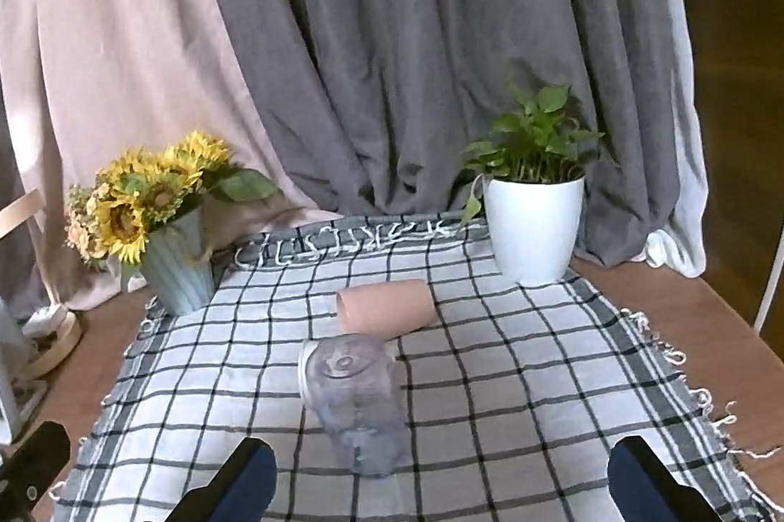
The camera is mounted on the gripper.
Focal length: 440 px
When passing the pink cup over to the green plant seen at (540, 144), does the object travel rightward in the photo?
yes
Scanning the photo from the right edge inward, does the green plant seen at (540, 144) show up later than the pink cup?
no
